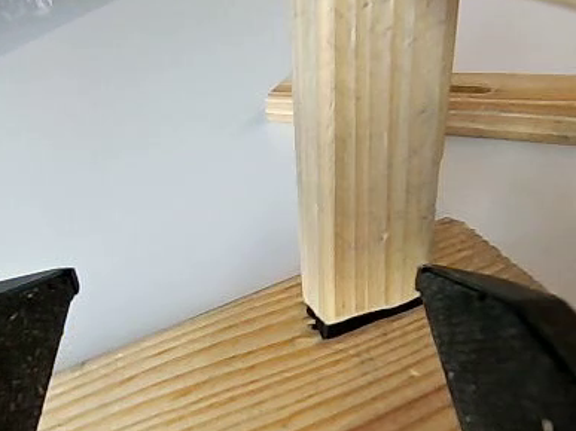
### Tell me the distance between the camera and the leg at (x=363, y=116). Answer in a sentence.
The range from the camera to the leg at (x=363, y=116) is 12.1 centimetres.

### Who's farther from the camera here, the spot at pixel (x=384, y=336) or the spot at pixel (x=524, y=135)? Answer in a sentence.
For the spot at pixel (x=384, y=336) versus the spot at pixel (x=524, y=135), the deeper object is the spot at pixel (x=524, y=135).

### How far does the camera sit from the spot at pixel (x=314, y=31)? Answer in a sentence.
The depth at the spot at pixel (x=314, y=31) is 11.1 centimetres.

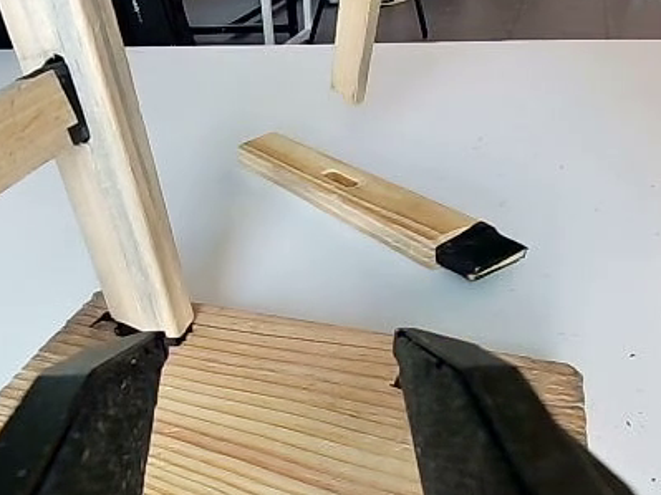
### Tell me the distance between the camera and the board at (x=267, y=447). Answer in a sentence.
The range from the camera to the board at (x=267, y=447) is 18.7 centimetres.

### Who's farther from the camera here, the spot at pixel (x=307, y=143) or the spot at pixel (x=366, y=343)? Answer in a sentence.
For the spot at pixel (x=307, y=143) versus the spot at pixel (x=366, y=343), the deeper object is the spot at pixel (x=307, y=143).

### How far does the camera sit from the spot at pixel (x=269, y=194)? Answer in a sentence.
The depth at the spot at pixel (x=269, y=194) is 37.7 centimetres.

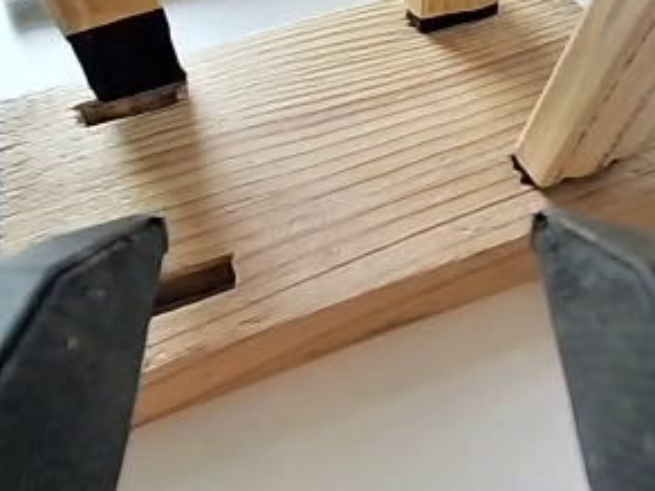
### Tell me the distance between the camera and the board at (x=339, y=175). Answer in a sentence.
The range from the camera to the board at (x=339, y=175) is 22.0 centimetres.

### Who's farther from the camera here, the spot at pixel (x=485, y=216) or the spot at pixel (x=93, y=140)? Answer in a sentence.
For the spot at pixel (x=485, y=216) versus the spot at pixel (x=93, y=140), the deeper object is the spot at pixel (x=93, y=140).

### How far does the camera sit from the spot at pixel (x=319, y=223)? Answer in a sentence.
The depth at the spot at pixel (x=319, y=223) is 21.0 centimetres.

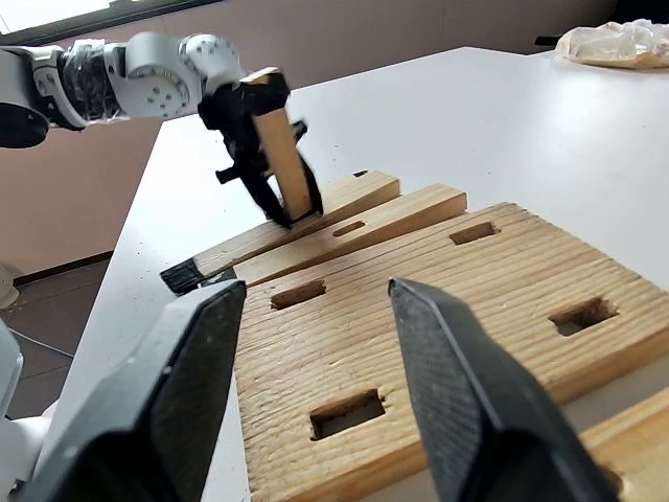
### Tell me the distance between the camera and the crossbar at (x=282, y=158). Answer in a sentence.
The range from the camera to the crossbar at (x=282, y=158) is 25.5 centimetres.

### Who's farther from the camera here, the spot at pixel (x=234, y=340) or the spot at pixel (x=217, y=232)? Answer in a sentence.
For the spot at pixel (x=234, y=340) versus the spot at pixel (x=217, y=232), the deeper object is the spot at pixel (x=217, y=232).

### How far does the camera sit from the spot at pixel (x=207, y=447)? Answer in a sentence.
The depth at the spot at pixel (x=207, y=447) is 7.3 centimetres.

